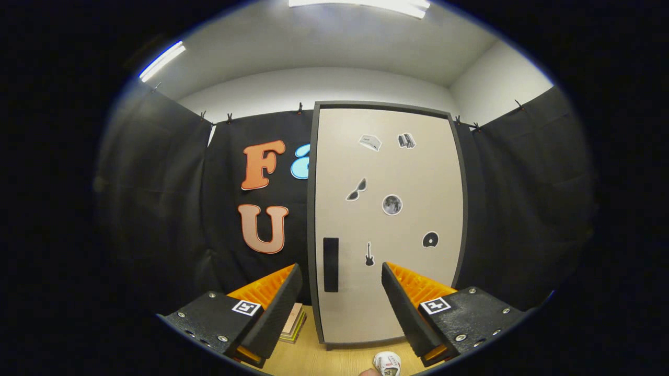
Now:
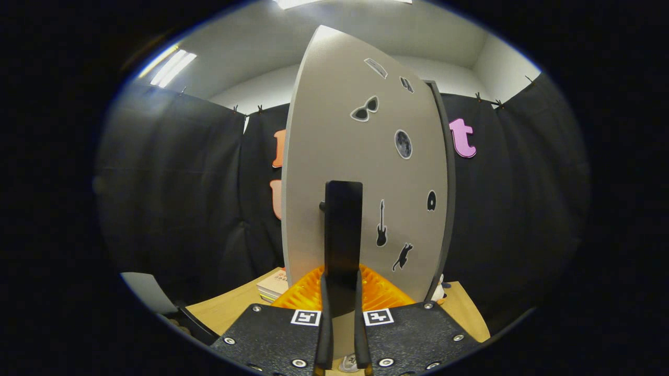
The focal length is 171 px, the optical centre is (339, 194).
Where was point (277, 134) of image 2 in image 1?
[247, 151]
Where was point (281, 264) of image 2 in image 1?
hidden
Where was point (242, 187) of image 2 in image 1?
[206, 209]
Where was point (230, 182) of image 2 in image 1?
[193, 203]
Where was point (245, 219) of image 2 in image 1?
[211, 246]
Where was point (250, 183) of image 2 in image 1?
[215, 205]
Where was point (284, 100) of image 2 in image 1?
[256, 110]
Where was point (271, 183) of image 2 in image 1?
[240, 207]
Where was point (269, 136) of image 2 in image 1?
[237, 151]
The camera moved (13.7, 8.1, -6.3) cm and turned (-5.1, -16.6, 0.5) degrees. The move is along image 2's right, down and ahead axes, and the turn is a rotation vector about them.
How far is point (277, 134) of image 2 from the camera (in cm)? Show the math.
In image 1: (247, 151)
Lens distortion: too large to triangulate
Depth ≈ 102.1 cm
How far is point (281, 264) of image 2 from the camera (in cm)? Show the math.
In image 1: hidden, so can't triangulate
Depth ≈ 97.0 cm
